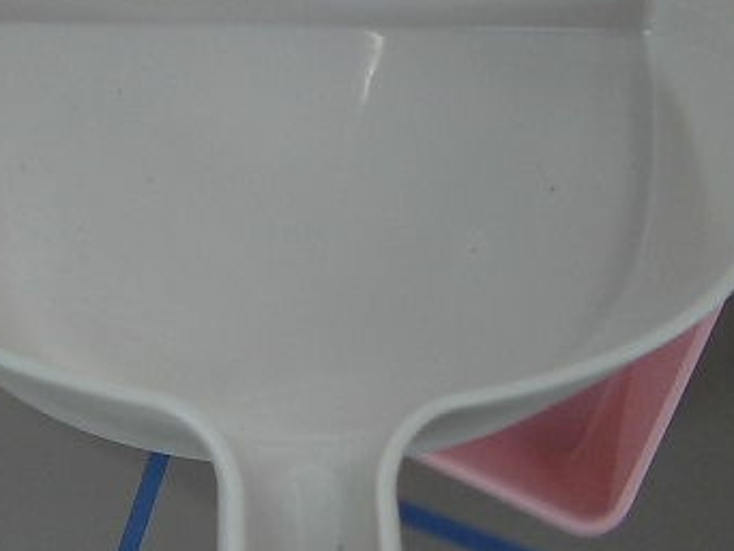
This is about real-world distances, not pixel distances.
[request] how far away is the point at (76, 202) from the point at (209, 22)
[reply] approximately 59 mm
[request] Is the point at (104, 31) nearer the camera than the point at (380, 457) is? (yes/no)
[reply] no
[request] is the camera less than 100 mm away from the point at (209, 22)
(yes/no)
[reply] no
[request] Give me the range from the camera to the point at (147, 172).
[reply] approximately 240 mm
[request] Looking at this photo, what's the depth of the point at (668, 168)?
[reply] approximately 245 mm
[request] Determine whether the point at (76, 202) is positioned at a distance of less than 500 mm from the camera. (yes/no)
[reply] yes
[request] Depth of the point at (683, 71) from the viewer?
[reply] approximately 251 mm
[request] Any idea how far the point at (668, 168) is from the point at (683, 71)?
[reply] approximately 24 mm
